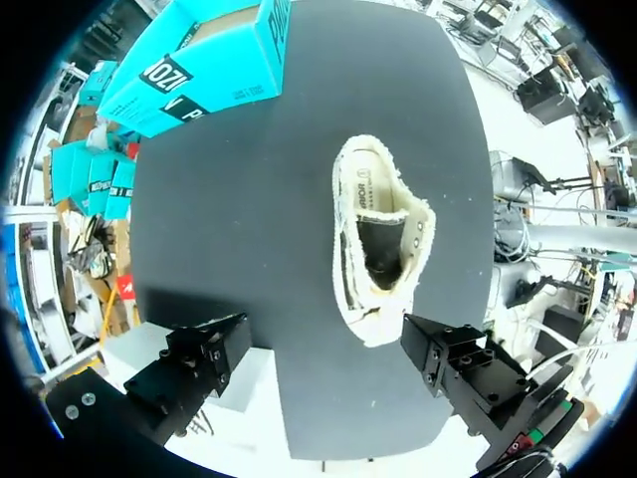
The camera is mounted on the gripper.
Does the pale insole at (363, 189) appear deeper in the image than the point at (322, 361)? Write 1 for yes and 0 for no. 0
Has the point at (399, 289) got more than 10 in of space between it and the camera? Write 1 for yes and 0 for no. 0
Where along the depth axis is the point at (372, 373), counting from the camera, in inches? Around 11.6 in
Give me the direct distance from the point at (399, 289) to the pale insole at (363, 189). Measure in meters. Around 0.129 m
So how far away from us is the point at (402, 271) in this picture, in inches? Around 8.3 in
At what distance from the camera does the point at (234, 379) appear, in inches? Around 8.2 in
